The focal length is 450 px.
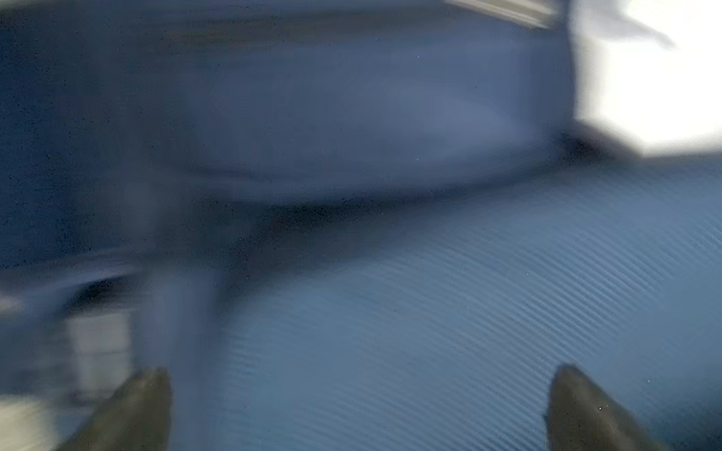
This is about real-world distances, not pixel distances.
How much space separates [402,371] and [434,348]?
1.2cm

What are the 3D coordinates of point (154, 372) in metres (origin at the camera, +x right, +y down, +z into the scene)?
(-0.042, 0.027, 0.097)

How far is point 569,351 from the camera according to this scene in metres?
0.156

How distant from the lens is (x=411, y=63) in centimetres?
13.5

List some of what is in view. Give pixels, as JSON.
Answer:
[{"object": "student bag", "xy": [566, 325]}]

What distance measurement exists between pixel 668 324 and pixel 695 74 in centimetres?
7.4

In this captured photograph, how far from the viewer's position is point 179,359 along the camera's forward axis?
0.447 feet

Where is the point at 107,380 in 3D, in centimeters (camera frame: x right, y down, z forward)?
(-8.8, 4.9, 16.7)

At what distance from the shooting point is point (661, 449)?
3.02 inches

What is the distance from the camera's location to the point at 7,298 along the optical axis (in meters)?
0.155

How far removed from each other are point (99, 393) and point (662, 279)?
0.191 metres

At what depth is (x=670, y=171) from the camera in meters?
0.142

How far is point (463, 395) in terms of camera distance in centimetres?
15.8

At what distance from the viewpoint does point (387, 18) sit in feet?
0.432
